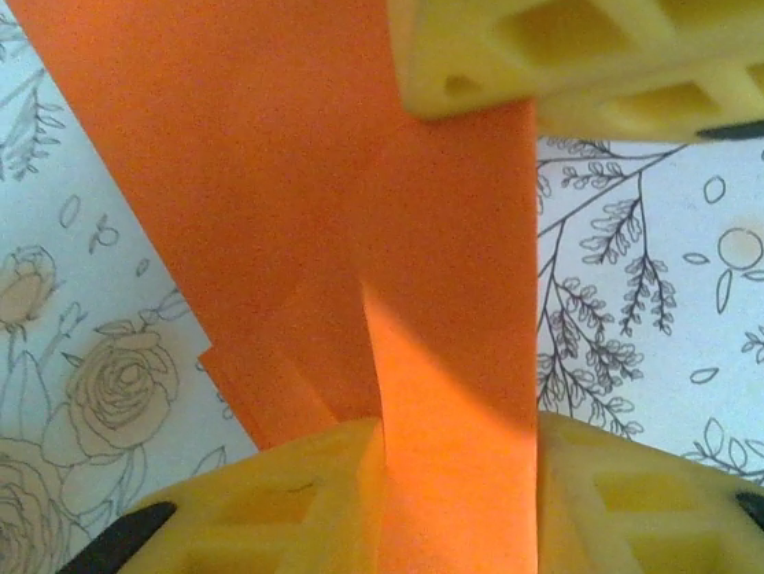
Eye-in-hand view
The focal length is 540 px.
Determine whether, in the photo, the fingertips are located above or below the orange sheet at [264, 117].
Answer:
below
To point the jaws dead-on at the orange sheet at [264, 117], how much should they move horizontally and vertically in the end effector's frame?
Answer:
left 45 millimeters and up 44 millimeters
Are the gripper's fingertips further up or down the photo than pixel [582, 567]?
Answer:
up
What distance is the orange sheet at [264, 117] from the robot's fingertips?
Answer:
85 millimeters
